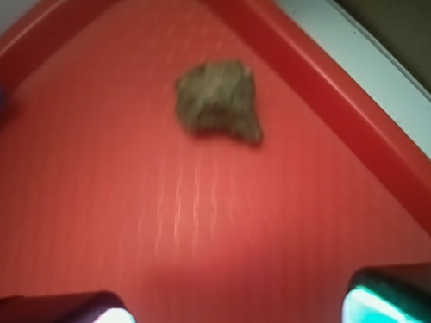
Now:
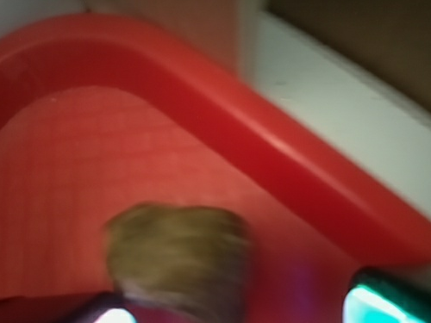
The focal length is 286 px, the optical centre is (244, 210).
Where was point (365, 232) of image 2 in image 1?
[328, 97]
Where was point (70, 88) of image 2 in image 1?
out of view
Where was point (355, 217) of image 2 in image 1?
[323, 86]
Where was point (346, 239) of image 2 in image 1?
[317, 104]
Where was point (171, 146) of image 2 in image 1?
[221, 40]
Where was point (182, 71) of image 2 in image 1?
out of view
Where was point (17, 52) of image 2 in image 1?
out of view
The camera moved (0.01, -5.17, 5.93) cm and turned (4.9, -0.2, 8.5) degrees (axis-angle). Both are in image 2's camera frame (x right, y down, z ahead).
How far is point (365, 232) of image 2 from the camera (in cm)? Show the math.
Match in image 1: (328, 97)
Lens distortion: small
With the camera's turn undone = (328, 97) rotated by (-4.9, 0.2, -8.5) degrees = (311, 113)
Disparity in y = 113 - 232 = -119 px
Pixels from centre = 113 - 210 = -97 px
Depth = (focal length * move down - pixels from centre * move ahead) / disparity = (286 * (-5.17) - (-97) * 5.93) / (-119) = (-1478.62 - (-575.21)) / (-119) = -903.41 / (-119) = 7.6 cm
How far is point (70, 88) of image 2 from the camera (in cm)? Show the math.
Match in image 1: out of view, so can't triangulate
Estimated depth ≈ 9.2 cm
